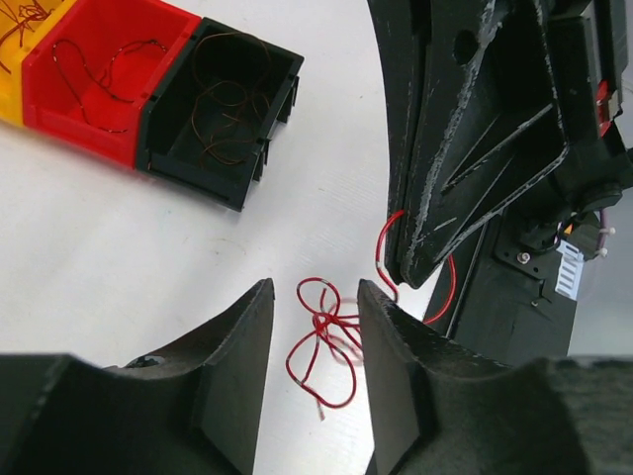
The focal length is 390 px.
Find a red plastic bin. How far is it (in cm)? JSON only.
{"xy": [124, 44], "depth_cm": 45.9}
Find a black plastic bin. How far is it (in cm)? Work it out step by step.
Pixel: (247, 76)
Endpoints: (185, 184), (249, 35)
Apparent size = √((249 - 185)² + (184 - 35)²) = 162 px
Actual size ≈ 17.8 cm
Depth = focal length × actual size / apparent size = 390 × 17.8 / 162 = 42.9 cm
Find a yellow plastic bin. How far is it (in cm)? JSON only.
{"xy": [27, 20], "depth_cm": 45.7}
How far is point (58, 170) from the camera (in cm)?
41.4
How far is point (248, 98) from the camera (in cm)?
48.0
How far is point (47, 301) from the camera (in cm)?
37.0
